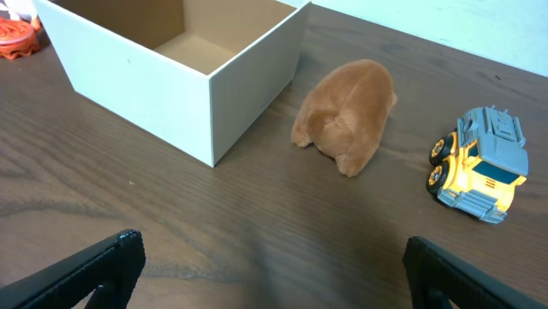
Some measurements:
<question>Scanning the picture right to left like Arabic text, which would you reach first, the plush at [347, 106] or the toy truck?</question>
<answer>the toy truck</answer>
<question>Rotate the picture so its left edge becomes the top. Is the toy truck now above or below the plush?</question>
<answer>below</answer>
